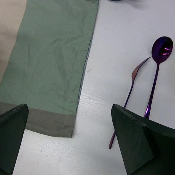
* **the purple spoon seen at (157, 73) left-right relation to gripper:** Right.
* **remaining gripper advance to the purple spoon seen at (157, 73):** 14 centimetres.
